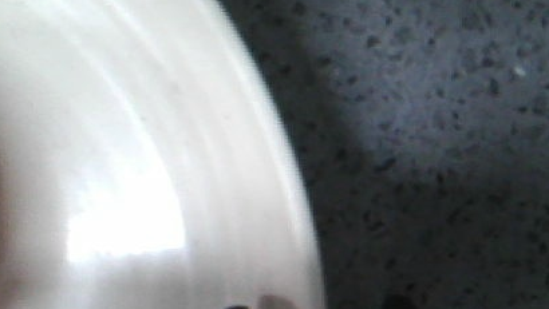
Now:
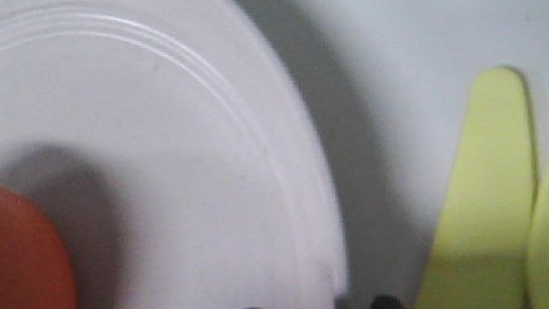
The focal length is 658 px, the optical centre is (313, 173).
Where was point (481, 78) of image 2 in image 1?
out of view
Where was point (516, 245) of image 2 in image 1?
out of view
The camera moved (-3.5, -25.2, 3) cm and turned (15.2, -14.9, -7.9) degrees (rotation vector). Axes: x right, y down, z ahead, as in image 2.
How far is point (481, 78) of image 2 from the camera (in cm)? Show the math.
In image 1: out of view, so can't triangulate
Estimated depth ~ 14.7 cm
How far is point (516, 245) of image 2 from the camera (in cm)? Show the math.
In image 1: out of view, so can't triangulate
Estimated depth ~ 13.8 cm
